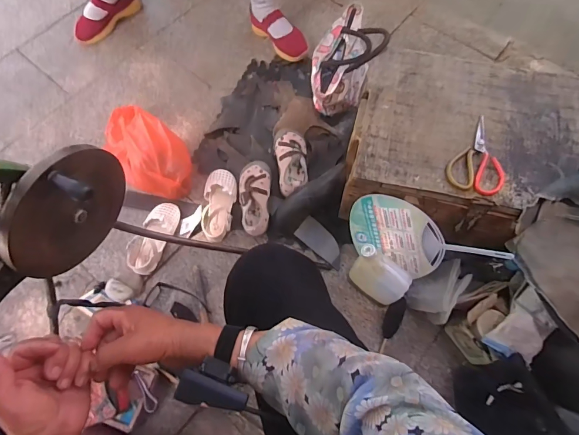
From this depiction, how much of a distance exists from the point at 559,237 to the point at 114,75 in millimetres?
1170

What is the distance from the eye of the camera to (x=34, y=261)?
1.359ft

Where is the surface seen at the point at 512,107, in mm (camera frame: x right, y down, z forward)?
(460, -227, 738)

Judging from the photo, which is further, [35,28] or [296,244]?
[35,28]

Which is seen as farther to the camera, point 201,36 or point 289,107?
point 201,36

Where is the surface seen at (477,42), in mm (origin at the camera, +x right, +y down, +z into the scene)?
(544, -505, 1036)

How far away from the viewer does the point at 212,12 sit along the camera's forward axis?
1158 mm

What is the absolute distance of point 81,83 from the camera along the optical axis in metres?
1.071

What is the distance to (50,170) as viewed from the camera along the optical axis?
36.6cm

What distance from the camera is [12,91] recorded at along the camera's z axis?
1079 millimetres

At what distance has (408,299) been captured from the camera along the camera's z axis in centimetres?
79.0

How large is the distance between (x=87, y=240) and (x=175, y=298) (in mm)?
404

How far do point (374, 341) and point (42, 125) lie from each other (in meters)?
1.065

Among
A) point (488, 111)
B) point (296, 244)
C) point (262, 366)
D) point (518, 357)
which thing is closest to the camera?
point (262, 366)

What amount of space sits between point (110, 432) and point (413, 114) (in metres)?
0.886

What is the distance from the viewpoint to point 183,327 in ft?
1.273

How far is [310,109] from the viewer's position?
948 millimetres

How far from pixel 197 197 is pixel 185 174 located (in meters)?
0.075

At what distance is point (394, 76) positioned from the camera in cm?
76.8

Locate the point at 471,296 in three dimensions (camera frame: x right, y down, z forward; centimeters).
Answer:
(36.3, 15.7, 71.4)

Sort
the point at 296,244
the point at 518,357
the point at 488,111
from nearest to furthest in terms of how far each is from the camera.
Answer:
the point at 518,357 < the point at 488,111 < the point at 296,244

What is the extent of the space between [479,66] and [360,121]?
0.980ft

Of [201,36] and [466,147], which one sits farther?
[201,36]
